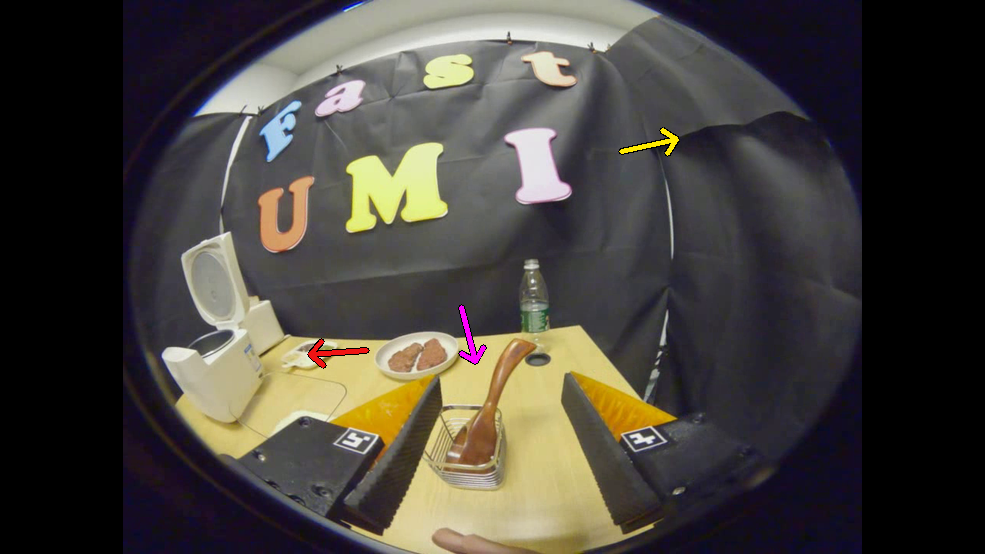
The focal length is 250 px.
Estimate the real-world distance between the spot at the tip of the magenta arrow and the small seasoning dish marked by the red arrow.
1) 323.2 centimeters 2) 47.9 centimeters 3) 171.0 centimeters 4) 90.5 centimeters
2)
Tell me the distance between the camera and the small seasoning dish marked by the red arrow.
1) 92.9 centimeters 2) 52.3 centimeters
2)
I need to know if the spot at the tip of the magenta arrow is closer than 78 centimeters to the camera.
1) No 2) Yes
2)
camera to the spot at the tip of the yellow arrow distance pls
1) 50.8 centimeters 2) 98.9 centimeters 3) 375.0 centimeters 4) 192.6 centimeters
1)
